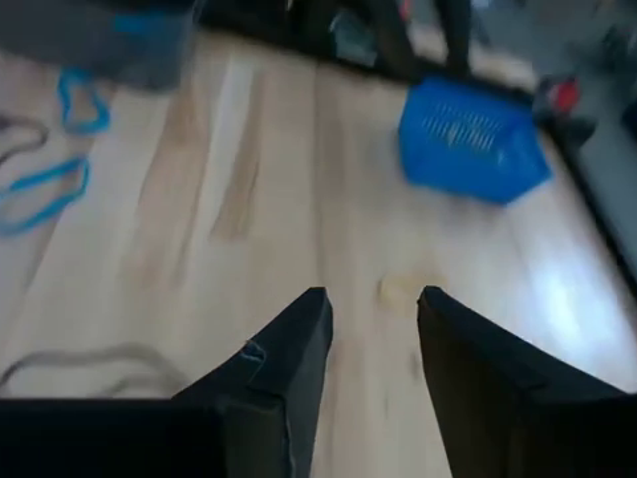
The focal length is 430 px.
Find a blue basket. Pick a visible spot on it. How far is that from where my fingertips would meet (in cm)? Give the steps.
Where the fingertips would meet: pixel (380, 309), depth ≈ 10.9 cm
Blue basket: pixel (487, 137), depth ≈ 51.5 cm
Forward = object depth - fingertip depth = 51.5 - 10.9 = 40.6 cm
Right of the fingertips ≈ 16.7 cm
Down from the fingertips ≈ -13.6 cm
Straight-line distance = √(forward² + right² + down²) = √(40.6² + 16.7² + (-13.6)²) = 46.0 cm
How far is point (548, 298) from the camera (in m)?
0.414
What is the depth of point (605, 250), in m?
0.495
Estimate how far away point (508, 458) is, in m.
0.064
